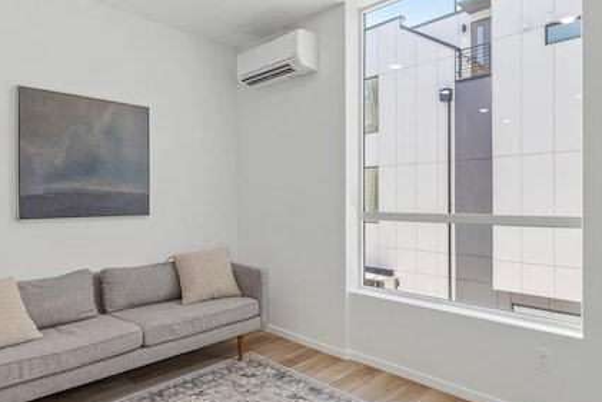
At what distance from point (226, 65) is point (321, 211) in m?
1.79

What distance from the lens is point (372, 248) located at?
332 cm

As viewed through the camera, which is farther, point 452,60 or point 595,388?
point 452,60

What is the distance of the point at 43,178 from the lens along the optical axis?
2831mm

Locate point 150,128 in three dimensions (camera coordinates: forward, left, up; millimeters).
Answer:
(3457, 1268, 613)

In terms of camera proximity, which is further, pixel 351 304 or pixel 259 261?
pixel 259 261

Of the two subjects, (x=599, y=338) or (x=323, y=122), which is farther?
(x=323, y=122)

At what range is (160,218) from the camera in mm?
3543

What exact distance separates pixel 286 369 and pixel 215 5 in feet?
9.23

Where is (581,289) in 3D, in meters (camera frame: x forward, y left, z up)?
(2.26, -1.52, -0.48)

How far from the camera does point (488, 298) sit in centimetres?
268

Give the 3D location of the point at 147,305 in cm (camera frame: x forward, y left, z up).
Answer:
(309, 116, -79)

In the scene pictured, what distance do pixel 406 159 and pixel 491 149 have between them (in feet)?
2.02

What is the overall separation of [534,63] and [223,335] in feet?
8.90

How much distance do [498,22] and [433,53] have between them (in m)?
0.44

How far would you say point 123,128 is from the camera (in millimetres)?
3251

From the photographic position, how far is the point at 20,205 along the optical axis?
8.99 ft

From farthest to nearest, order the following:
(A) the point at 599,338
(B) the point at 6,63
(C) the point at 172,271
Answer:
(C) the point at 172,271
(B) the point at 6,63
(A) the point at 599,338

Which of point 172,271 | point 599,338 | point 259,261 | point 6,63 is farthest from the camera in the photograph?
point 259,261

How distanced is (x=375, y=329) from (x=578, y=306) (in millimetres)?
1305

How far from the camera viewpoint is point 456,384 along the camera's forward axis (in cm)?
264

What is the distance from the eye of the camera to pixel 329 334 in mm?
3355

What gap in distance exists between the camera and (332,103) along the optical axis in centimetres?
330
